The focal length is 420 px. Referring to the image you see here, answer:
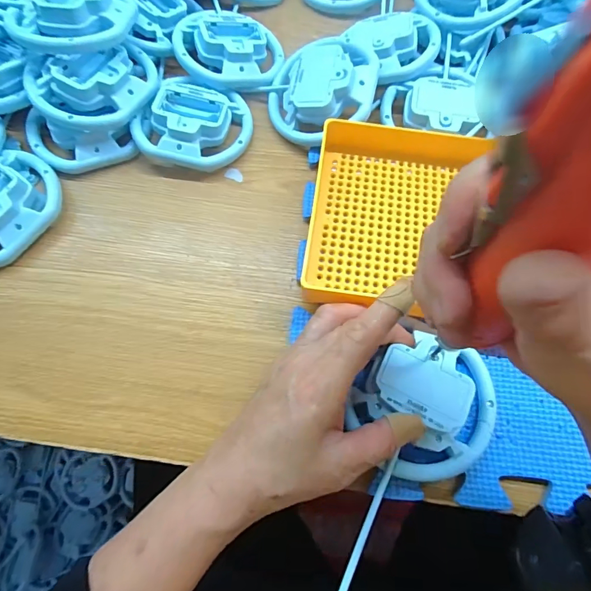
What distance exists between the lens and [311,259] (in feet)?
1.044

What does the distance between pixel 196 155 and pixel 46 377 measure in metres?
0.203

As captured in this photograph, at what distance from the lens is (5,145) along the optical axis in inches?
14.38

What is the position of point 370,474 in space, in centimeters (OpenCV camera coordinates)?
(4.8, 11.5, 28.3)

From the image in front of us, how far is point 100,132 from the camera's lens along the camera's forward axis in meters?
0.354

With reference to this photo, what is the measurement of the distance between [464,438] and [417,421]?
0.055m

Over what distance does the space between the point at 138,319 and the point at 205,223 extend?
0.305 feet

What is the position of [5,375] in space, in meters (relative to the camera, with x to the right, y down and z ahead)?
(-0.203, 0.055, 0.300)

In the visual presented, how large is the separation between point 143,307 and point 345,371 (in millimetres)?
170

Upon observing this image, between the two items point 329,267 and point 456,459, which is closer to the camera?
point 456,459

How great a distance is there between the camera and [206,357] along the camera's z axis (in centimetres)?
31.0

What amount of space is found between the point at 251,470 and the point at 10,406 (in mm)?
185

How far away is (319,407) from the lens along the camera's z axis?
0.228 meters

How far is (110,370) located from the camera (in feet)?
0.993

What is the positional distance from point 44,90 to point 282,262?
24.6 centimetres

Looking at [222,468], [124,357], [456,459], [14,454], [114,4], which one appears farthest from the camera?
[14,454]

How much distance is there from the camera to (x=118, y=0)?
1.131ft

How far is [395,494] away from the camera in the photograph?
27.8 centimetres

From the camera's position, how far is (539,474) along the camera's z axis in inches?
11.19

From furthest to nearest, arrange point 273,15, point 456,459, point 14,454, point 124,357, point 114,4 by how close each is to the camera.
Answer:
point 14,454
point 273,15
point 114,4
point 124,357
point 456,459

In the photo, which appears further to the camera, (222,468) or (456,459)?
(456,459)

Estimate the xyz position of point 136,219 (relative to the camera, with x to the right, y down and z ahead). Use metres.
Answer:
(-0.133, -0.064, 0.348)

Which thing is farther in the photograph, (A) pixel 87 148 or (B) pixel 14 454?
(B) pixel 14 454
